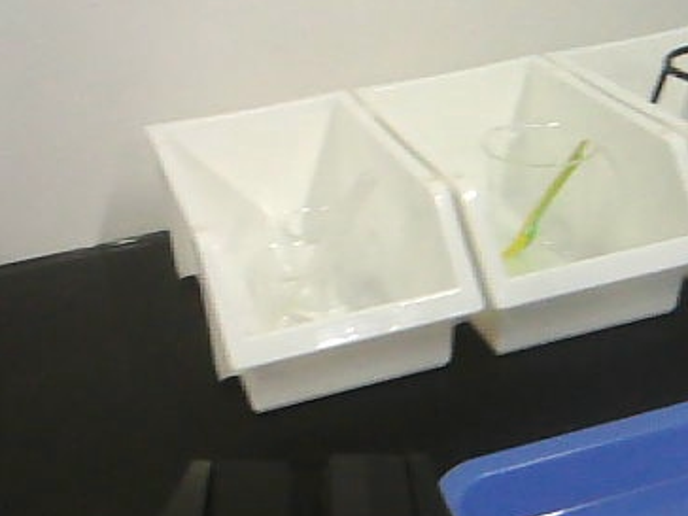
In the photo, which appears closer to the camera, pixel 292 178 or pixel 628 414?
pixel 628 414

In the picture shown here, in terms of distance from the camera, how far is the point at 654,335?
60.3cm

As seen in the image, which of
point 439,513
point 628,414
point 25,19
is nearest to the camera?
point 439,513

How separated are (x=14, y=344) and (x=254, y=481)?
579 millimetres

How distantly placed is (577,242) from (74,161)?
0.38 meters

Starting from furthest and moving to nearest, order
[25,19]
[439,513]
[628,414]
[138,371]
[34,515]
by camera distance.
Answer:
[25,19]
[138,371]
[628,414]
[34,515]
[439,513]

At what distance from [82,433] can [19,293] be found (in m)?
0.19

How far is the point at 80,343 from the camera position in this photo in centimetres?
63.8

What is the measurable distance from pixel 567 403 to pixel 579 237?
0.16 meters

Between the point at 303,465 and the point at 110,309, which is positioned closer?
the point at 303,465

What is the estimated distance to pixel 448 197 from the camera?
556 mm

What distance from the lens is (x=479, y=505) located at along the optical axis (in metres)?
0.46

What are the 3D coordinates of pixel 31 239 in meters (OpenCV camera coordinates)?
(-0.249, -0.015, 0.740)

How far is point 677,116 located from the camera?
67.8 centimetres

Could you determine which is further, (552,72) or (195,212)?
(552,72)

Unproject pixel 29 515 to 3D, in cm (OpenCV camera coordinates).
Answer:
(-17.0, 14.0, 50.0)

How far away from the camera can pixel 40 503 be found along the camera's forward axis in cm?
50.7

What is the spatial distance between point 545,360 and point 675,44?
12.78 inches

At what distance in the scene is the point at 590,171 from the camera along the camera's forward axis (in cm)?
66.2

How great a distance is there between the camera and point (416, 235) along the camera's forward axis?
1.897ft

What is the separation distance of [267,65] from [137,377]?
10.87 inches

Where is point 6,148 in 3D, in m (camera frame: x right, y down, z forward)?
(-0.253, -0.082, 0.700)

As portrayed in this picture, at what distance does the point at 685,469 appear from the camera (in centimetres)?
49.0
